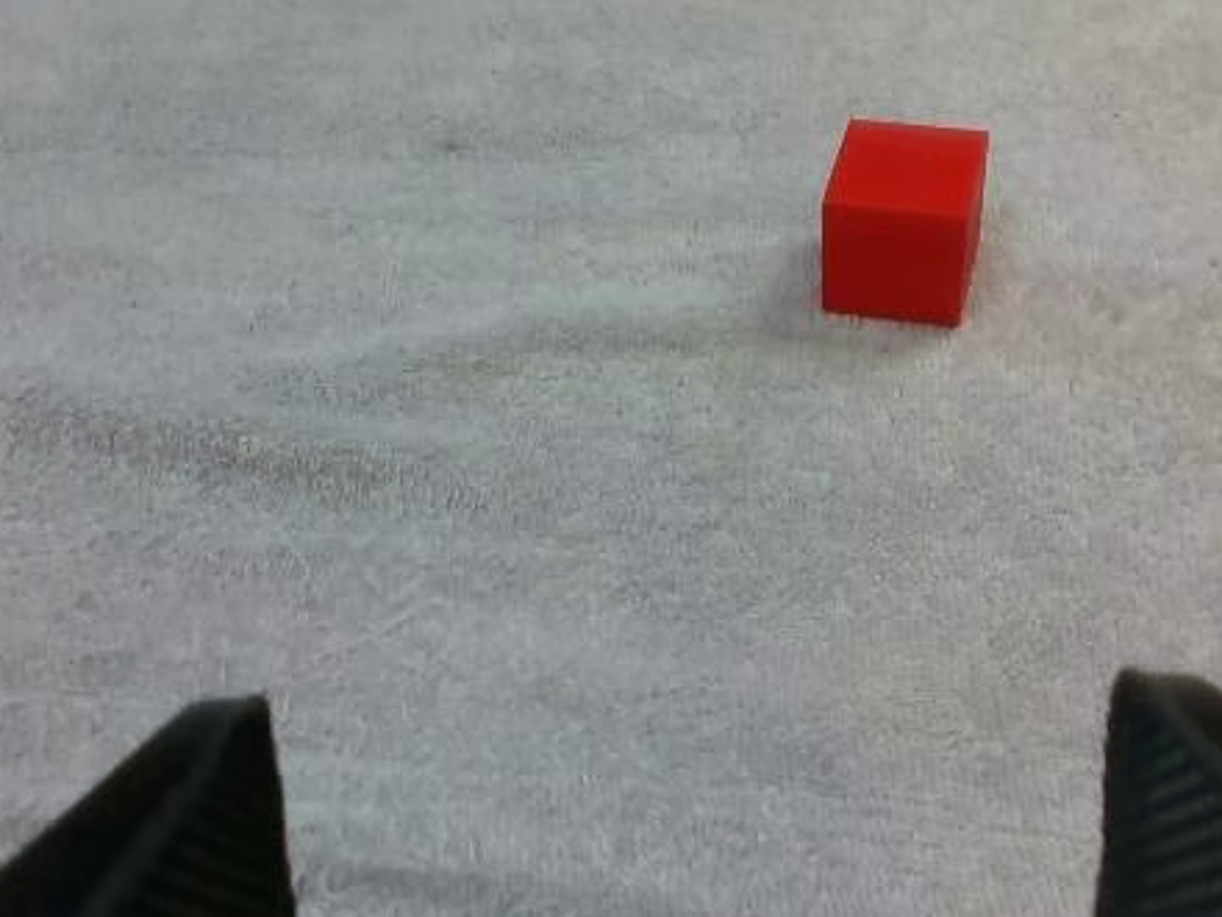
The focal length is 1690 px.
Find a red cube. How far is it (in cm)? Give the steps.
Pixel: (904, 190)
Edges: (891, 316), (910, 125)
Apparent span = sqrt((910 - 891)**2 + (316 - 125)**2) = 192 px
True span ~ 5.4 cm
Distance = focal length * true span / apparent span = 1690 * 5.4 / 192 = 47.5 cm
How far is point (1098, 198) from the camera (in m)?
0.52
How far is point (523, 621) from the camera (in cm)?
41.9
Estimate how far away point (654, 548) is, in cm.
43.2
